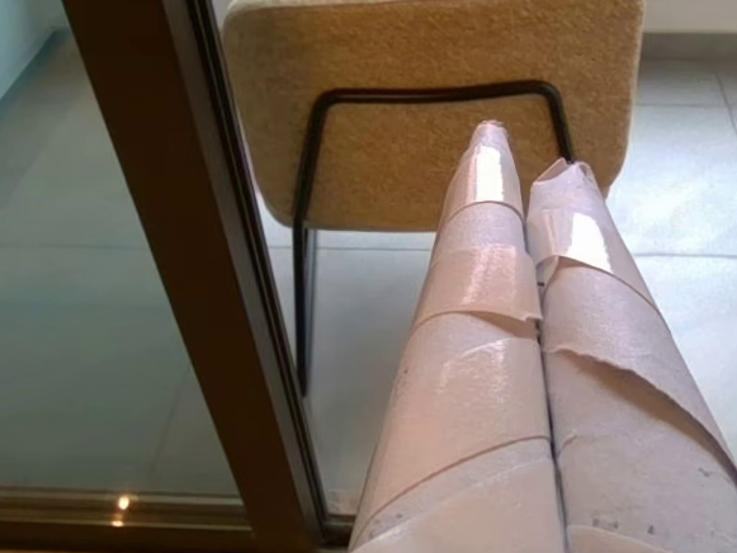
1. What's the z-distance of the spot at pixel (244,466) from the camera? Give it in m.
about 1.17 meters
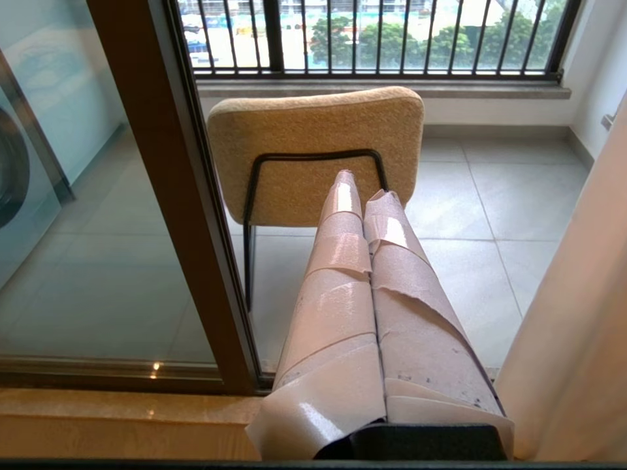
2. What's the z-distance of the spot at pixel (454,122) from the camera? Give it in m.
about 2.43 meters
